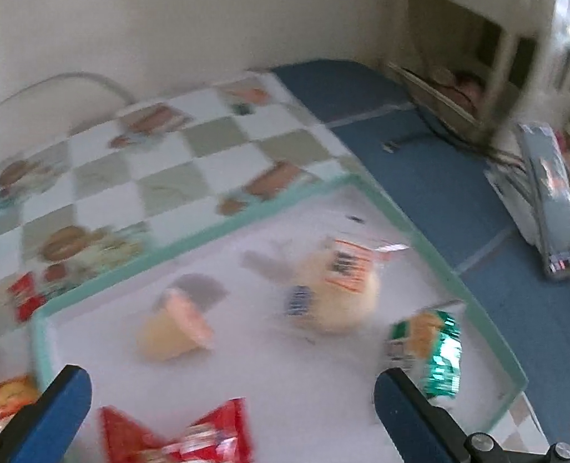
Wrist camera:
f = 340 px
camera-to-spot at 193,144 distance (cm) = 35
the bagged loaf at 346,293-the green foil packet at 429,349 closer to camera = green foil packet
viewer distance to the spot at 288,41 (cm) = 47
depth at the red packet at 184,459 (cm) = 13
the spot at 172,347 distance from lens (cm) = 19
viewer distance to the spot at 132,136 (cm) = 36
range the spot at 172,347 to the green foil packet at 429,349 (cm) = 15
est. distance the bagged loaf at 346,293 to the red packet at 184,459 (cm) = 13
